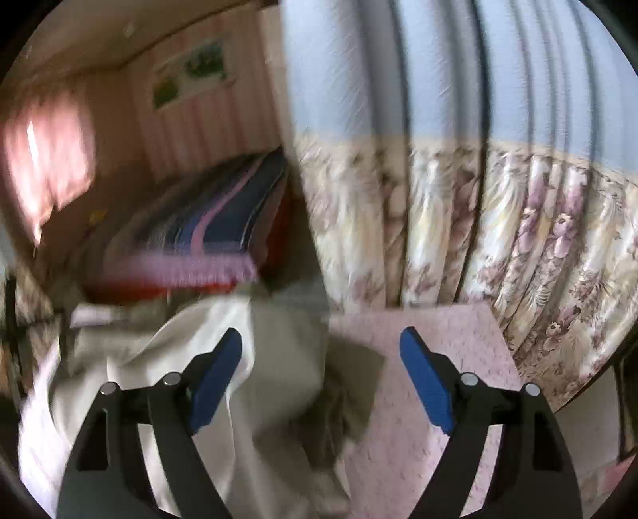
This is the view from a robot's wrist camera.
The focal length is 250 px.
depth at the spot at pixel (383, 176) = 24.8 centimeters
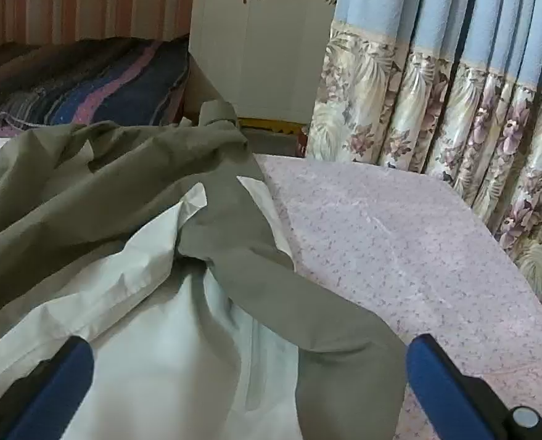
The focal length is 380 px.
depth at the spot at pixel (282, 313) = 25.5 centimeters
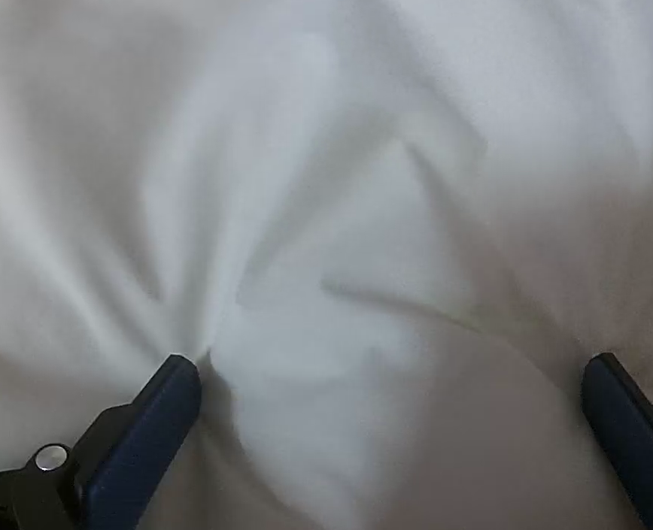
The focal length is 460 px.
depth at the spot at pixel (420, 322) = 11.3 centimeters
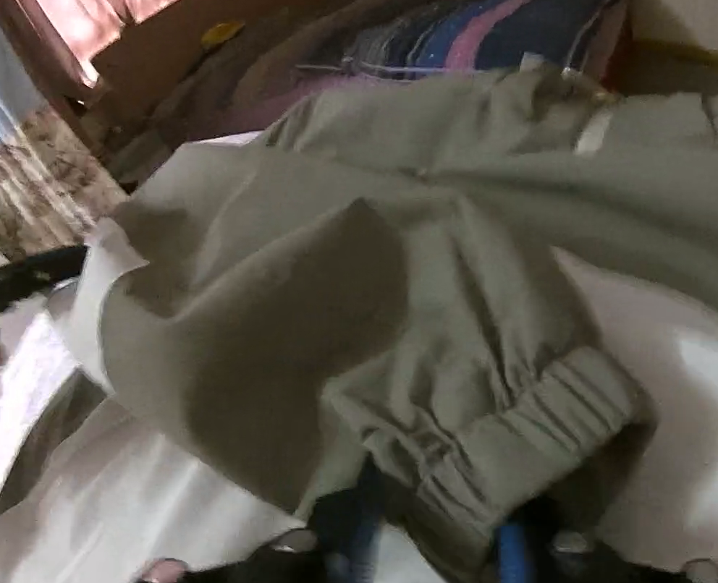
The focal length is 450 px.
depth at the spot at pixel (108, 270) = 16.3 centimeters
